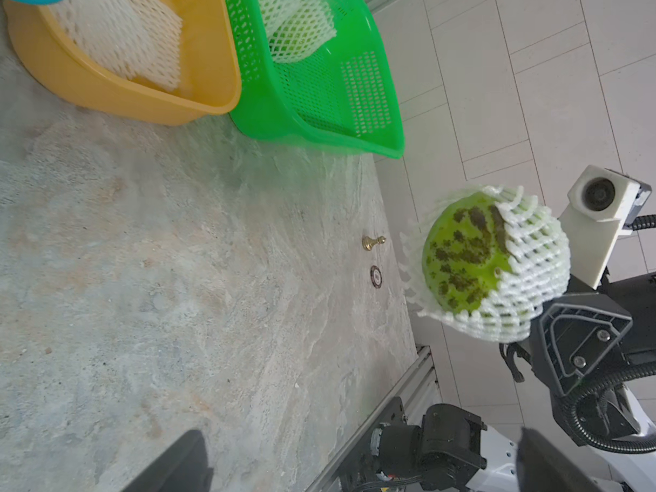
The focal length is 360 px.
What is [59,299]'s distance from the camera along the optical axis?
25.6 cm

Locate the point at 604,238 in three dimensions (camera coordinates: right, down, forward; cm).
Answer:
(20.1, -0.5, 24.3)

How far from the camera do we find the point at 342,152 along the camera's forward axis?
625 millimetres

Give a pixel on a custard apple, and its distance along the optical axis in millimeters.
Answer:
(462, 253), 190 millimeters

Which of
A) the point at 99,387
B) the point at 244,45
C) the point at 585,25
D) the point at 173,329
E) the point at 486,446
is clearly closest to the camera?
the point at 99,387

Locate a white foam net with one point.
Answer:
(528, 281)

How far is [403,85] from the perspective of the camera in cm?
75.4

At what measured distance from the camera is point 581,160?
59.6 cm

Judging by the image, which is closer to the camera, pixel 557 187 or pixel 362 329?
pixel 362 329

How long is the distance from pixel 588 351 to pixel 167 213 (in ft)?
1.110

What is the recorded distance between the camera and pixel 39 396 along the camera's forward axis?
23.9 centimetres

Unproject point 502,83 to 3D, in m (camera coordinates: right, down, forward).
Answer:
(0.334, -0.290, 0.649)

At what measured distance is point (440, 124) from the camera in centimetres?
72.2

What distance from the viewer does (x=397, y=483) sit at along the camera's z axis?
0.469 metres

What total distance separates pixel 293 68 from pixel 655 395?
0.785 metres

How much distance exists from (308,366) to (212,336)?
145 mm

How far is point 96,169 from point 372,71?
19.19 inches

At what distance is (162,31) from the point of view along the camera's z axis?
33.8 centimetres

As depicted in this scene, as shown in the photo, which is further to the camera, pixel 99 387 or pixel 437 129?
pixel 437 129
